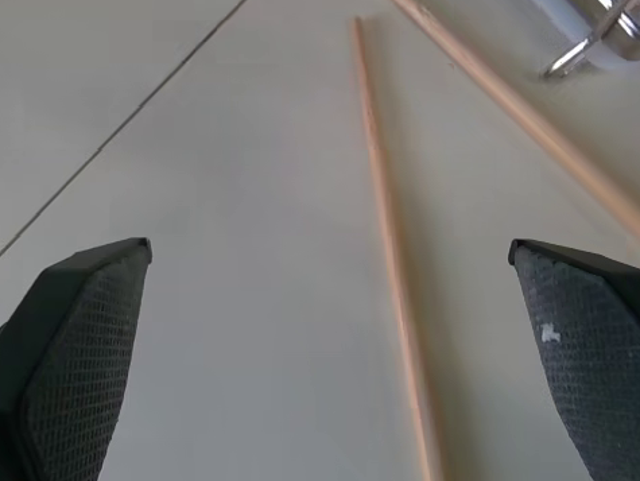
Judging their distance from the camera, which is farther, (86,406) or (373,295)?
(373,295)

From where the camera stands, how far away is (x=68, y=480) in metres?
0.07

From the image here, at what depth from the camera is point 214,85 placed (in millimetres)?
174

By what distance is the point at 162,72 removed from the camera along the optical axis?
176 millimetres

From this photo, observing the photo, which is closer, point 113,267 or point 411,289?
point 113,267

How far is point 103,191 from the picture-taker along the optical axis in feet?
0.55

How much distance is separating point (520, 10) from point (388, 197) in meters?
0.08

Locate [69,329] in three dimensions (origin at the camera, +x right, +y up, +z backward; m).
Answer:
(-0.032, -0.011, -0.066)

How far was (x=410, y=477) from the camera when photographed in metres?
0.15

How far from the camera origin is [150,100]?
17.5 cm

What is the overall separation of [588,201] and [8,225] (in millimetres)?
182

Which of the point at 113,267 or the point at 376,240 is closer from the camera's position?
the point at 113,267

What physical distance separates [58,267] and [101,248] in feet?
0.06

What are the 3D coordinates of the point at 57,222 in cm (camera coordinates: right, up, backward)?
(-8.6, 0.6, -16.8)

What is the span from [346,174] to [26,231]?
106 mm

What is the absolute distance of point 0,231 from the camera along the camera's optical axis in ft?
0.55

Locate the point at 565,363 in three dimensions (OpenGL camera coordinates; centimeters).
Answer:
(3.9, -2.0, -8.9)

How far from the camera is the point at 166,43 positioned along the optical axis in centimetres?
17.8

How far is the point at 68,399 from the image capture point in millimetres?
65

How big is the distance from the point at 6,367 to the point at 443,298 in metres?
0.12
